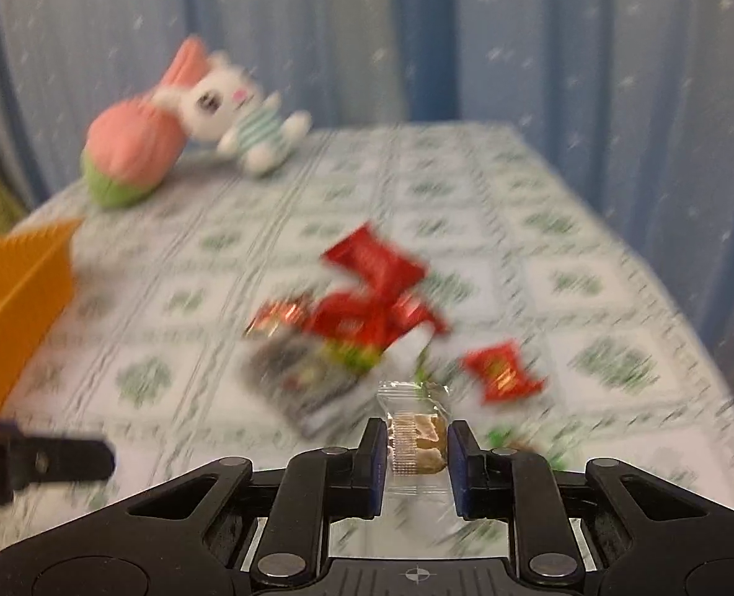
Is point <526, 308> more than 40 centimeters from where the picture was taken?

no

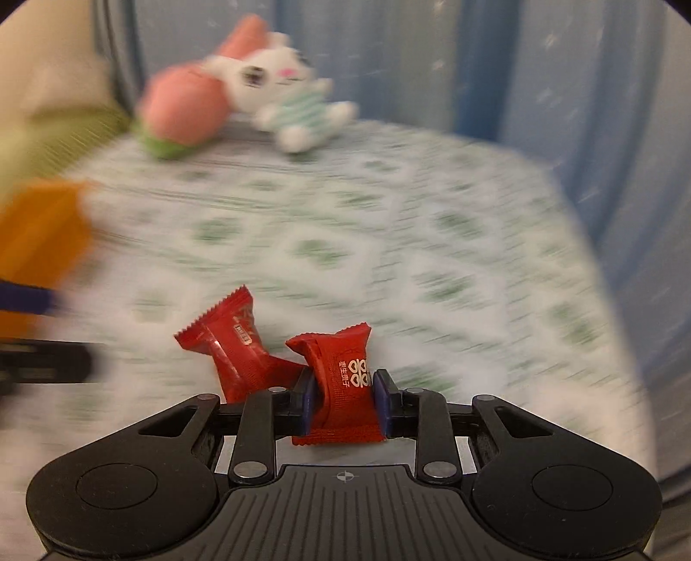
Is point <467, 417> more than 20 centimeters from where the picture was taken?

no

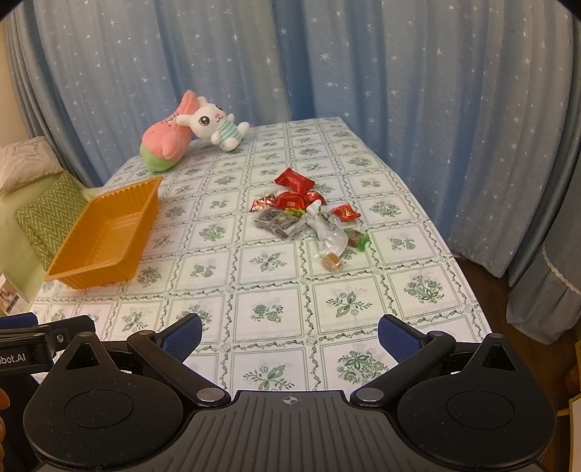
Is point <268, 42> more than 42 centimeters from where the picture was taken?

yes

